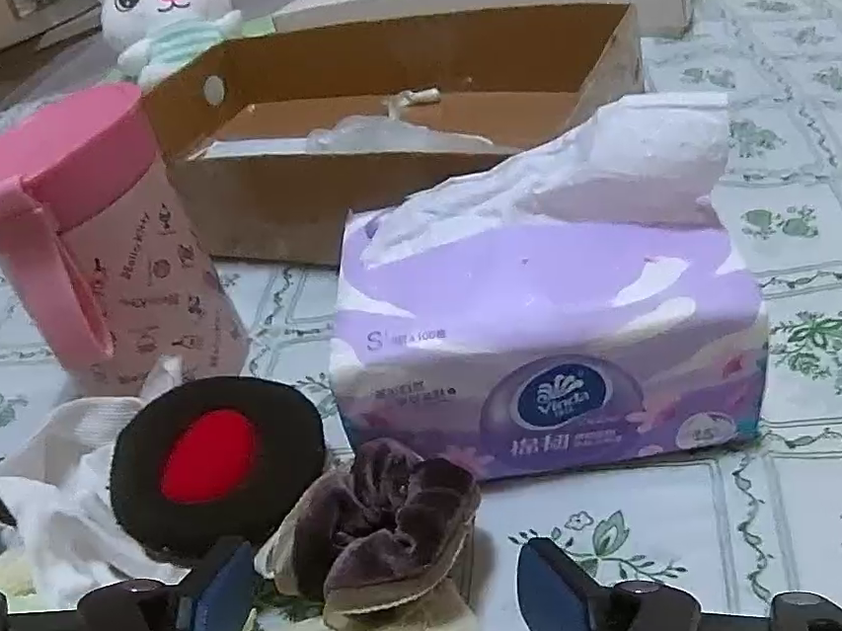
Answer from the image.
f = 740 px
Q1. As seen in the photo, which lies farther from the camera: the white plush located at (x=164, y=16) or the purple tissue pack located at (x=514, y=350)?
A1. white plush

Q2. how wide the purple tissue pack located at (x=514, y=350) is? Give it in cm. A rough figure will do. Just the number.
A2. 8

